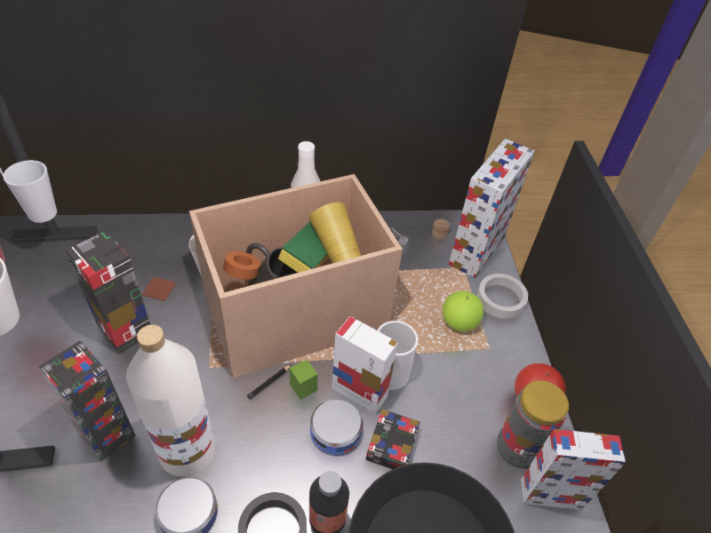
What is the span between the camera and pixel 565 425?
3.377 ft

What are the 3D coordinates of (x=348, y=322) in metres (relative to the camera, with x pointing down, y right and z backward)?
(0.088, -0.010, -0.943)

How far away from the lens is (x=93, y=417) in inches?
33.94

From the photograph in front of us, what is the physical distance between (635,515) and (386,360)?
574 millimetres

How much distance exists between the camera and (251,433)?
0.984 m

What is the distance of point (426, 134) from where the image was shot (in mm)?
1431

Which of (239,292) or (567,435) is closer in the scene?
(567,435)

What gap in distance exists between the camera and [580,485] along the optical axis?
2.853 ft

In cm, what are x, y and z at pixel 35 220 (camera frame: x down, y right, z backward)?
(-8.1, -56.9, -107.3)

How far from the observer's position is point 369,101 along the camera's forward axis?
1351 mm

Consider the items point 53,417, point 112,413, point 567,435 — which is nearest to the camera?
point 567,435

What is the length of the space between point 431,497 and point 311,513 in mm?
195

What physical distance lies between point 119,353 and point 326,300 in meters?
0.388

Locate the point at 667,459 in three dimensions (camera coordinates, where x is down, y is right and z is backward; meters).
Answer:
(0.314, 0.508, -0.981)

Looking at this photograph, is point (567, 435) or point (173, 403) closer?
point (173, 403)

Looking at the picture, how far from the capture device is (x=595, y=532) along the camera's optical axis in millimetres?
912

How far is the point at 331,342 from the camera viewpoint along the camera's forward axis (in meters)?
1.094

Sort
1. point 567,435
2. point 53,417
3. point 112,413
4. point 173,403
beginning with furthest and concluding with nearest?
point 53,417, point 112,413, point 567,435, point 173,403

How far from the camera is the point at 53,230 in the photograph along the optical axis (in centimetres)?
122.6

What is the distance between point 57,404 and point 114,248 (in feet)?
0.926

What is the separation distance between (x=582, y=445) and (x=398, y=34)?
2.825ft

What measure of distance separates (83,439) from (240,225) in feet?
1.409

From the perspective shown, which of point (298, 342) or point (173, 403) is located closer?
point (173, 403)
